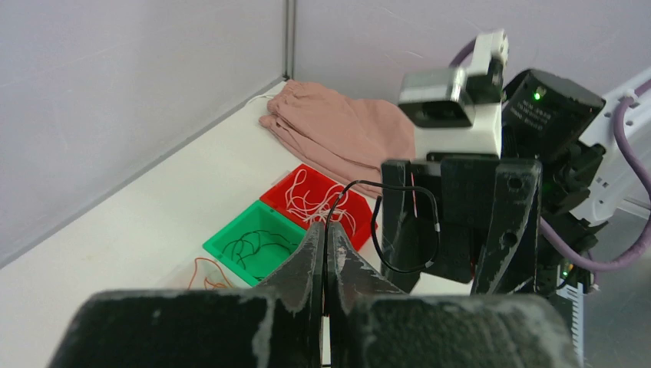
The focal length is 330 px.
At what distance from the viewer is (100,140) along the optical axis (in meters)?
0.59

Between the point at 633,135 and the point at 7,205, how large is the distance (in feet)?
2.63

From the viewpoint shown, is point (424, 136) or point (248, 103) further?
point (248, 103)

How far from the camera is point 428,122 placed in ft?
0.70

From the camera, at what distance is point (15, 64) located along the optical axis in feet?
1.44

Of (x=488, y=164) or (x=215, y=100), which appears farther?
(x=215, y=100)

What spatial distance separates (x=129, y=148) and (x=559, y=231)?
78.4 centimetres

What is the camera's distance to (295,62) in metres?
1.01

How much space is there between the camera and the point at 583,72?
674 millimetres

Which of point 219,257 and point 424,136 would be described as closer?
point 424,136

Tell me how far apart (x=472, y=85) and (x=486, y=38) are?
27 millimetres

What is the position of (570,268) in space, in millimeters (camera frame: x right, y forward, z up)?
(461, 631, -161)

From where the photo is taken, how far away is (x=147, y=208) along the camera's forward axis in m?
0.61

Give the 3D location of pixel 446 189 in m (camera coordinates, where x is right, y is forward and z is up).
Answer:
(0.078, 0.224, -0.003)

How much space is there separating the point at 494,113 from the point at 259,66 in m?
0.82

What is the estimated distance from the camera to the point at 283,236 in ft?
1.83

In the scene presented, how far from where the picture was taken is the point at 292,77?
1042mm

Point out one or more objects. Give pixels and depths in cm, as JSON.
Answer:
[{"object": "green tray", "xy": [254, 241], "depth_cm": 57.3}, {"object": "red tray", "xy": [307, 201], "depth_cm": 59.6}]
